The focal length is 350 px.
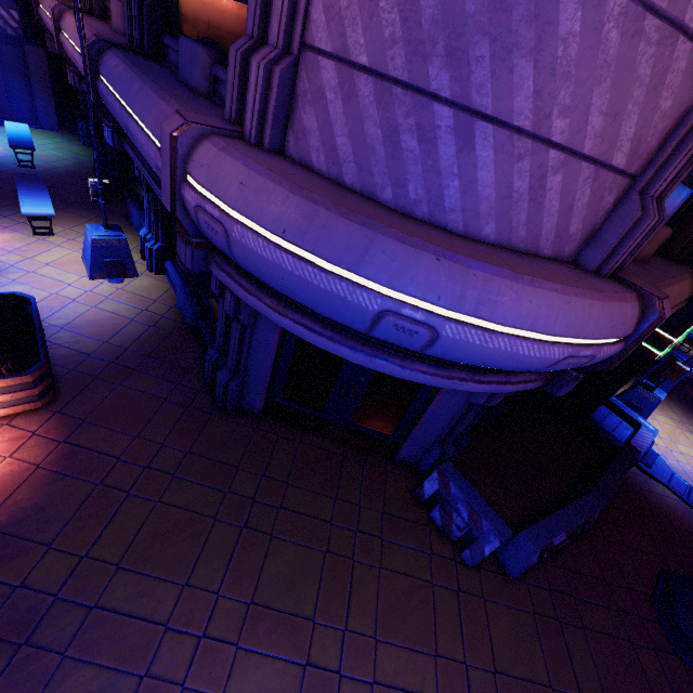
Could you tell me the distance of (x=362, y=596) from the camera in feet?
16.6

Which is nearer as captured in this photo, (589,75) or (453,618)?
(589,75)

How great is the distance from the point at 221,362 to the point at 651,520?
10.2 metres

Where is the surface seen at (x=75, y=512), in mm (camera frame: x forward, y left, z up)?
(4762, 3728, -2284)

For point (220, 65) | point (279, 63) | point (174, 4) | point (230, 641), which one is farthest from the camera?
point (174, 4)

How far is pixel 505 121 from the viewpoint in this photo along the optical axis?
3.08 meters

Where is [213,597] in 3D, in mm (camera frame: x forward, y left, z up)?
(4523, 1732, -3272)

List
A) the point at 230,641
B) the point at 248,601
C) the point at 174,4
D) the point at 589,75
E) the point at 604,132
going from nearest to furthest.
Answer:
1. the point at 589,75
2. the point at 604,132
3. the point at 230,641
4. the point at 248,601
5. the point at 174,4

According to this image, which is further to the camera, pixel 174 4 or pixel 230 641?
pixel 174 4

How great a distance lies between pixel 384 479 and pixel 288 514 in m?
1.99

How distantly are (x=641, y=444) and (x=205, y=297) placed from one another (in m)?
12.0

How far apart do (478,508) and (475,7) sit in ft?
20.5

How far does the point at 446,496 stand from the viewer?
6109mm

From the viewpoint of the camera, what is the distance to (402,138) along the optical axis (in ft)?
10.9

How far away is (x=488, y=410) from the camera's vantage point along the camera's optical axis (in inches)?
328

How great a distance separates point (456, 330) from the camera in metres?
3.33

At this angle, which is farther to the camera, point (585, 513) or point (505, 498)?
point (505, 498)

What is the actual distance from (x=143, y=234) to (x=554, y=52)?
9544 mm

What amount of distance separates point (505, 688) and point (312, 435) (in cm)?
460

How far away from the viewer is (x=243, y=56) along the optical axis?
3818mm

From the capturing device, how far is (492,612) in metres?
5.42

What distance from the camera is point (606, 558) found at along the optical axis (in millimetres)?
6820

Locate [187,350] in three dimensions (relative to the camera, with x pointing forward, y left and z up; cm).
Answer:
(763, 349, -8)
